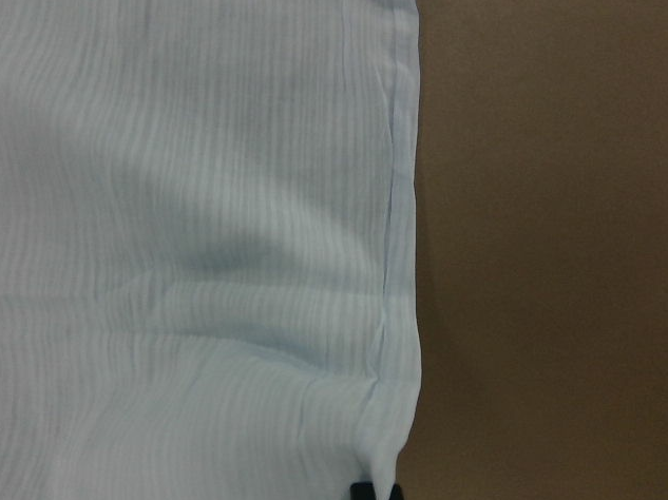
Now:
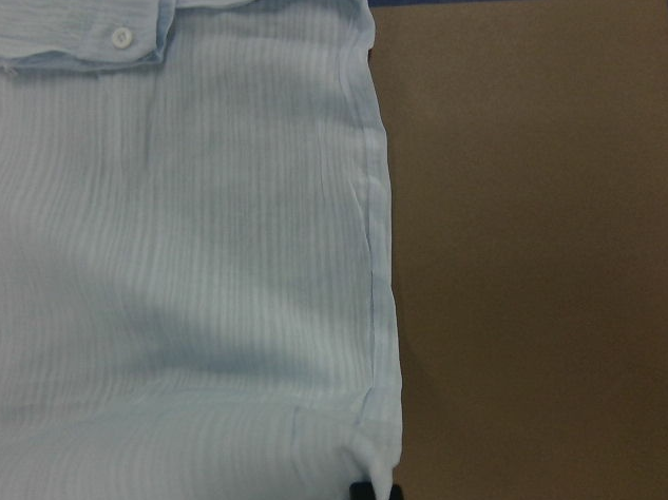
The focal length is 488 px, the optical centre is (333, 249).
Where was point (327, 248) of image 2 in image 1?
[345, 138]
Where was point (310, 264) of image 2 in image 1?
[325, 154]
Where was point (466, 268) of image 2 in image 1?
[496, 171]
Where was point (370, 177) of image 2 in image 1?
[398, 63]
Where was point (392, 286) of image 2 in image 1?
[414, 184]
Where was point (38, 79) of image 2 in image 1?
out of view
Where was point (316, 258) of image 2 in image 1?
[331, 149]
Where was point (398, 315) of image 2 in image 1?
[418, 218]
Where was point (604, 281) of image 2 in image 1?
[642, 194]
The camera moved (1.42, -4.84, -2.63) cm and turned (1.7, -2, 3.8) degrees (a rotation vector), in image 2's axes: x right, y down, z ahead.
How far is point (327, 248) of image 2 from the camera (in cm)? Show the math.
Same point in image 1: (345, 138)
Lens distortion: small
Corrected for the turn = (345, 138) rotated by (-1.7, 2, -3.8) degrees = (355, 152)
Disparity in y = 152 - 248 = -96 px
Pixels from centre = 152 - 249 = -97 px
Depth = (focal length * move down - pixels from centre * move ahead) / disparity = (488 * (-4.84) - (-97) * (-2.63)) / (-96) = (-2361.92 - 255.11) / (-96) = -2617.03 / (-96) = 27.3 cm
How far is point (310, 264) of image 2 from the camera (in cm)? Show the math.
Same point in image 1: (325, 154)
Lens distortion: small
Corrected for the turn = (325, 154) rotated by (-1.7, 2, -3.8) degrees = (336, 169)
Disparity in y = 169 - 264 = -95 px
Pixels from centre = 169 - 249 = -80 px
Depth = (focal length * move down - pixels from centre * move ahead) / disparity = (488 * (-4.84) - (-80) * (-2.63)) / (-95) = (-2361.92 - 210.4) / (-95) = -2572.32 / (-95) = 27.1 cm
